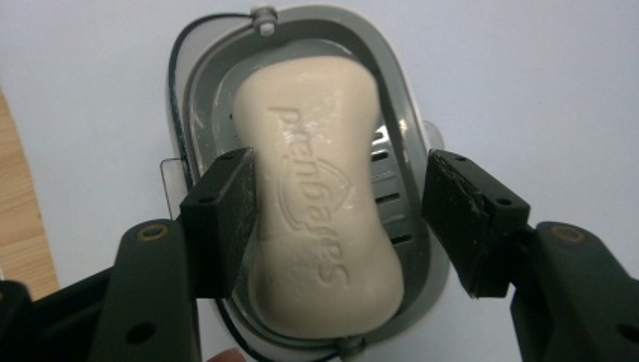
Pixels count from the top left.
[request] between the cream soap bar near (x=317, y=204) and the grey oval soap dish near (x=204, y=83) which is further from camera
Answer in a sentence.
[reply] The grey oval soap dish is further away.
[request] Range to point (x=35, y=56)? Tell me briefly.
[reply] Estimated at 0.17 m.
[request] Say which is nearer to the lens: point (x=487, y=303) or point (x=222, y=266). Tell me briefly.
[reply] Closer: point (x=222, y=266)
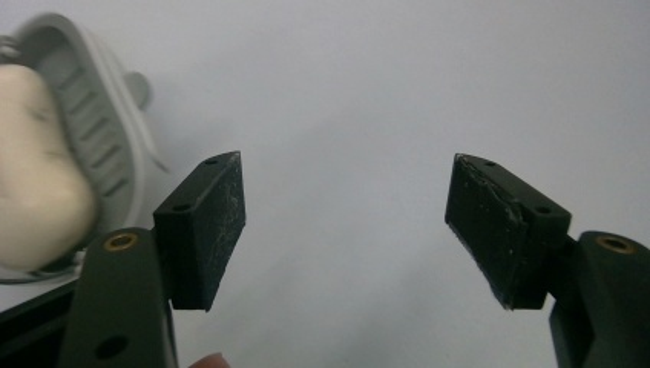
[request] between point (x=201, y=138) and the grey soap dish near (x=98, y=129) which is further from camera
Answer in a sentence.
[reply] Point (x=201, y=138) is further away.
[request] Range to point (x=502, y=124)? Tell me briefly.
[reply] Estimated at 0.23 m.
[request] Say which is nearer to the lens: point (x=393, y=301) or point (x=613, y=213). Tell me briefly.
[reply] Closer: point (x=393, y=301)
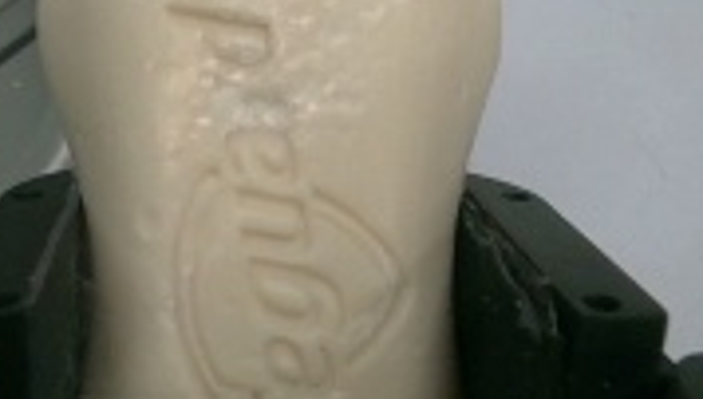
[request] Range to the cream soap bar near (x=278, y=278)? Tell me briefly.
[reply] Estimated at 0.08 m.
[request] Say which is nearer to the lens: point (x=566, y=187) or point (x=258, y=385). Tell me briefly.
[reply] Closer: point (x=258, y=385)
